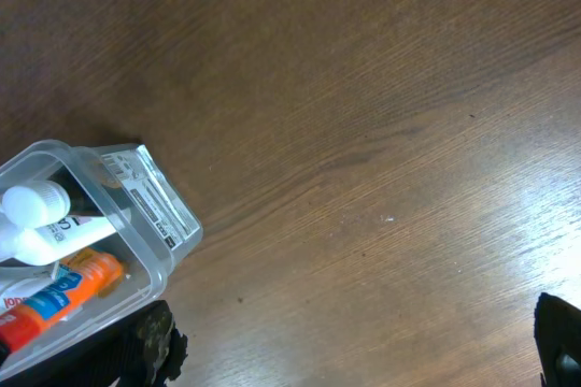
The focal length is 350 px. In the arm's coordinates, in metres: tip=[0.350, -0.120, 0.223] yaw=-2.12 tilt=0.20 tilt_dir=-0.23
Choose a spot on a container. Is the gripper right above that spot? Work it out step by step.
Container: at (160, 232)
Going straight down, the gripper lands at: (357, 169)
Offset right in the image ≈ -0.154 m
Offset up in the image ≈ -0.041 m
Image right, in the arm's axes = (cos(yaw), sin(yaw)) = (cos(-2.12), sin(-2.12)) = (-0.522, -0.853)
Image up, in the arm's axes = (-sin(yaw), cos(yaw)) = (0.853, -0.522)
Move = offset right × image right + offset up × image up = -0.154 × (-0.522, -0.853) + (-0.041) × (0.853, -0.522) = (0.045, 0.153) m
Target = tip + move = (0.350, -0.120) + (0.045, 0.153) = (0.395, 0.033) m
Length of the move = √(0.045² + 0.153²) = 0.159 m
Lined up (within 0.02 m)? 0.159 ≥ 0.02, so no
